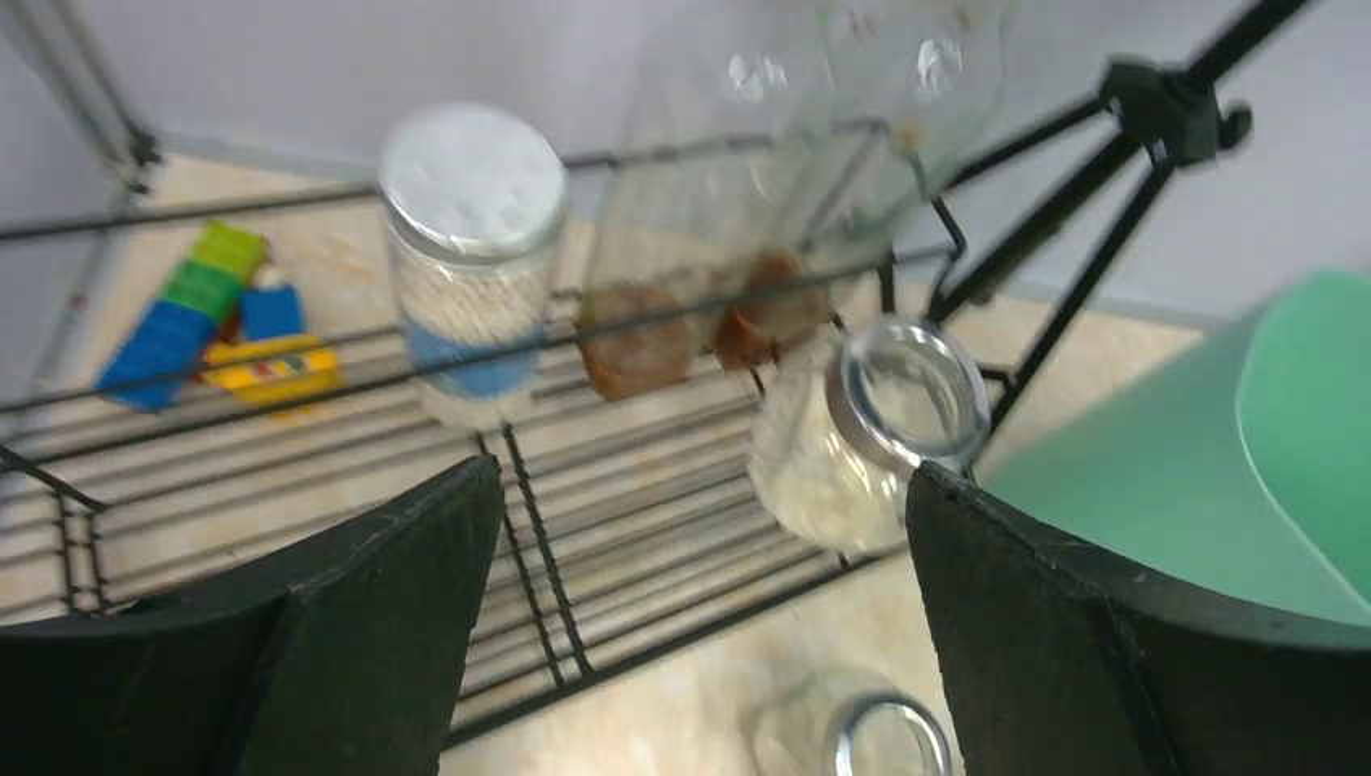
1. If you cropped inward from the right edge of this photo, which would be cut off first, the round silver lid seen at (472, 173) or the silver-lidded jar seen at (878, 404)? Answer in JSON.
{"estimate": "the silver-lidded jar"}
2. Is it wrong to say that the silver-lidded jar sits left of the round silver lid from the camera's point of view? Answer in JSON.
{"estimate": "yes"}
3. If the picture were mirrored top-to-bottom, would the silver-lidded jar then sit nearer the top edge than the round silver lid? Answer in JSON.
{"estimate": "yes"}
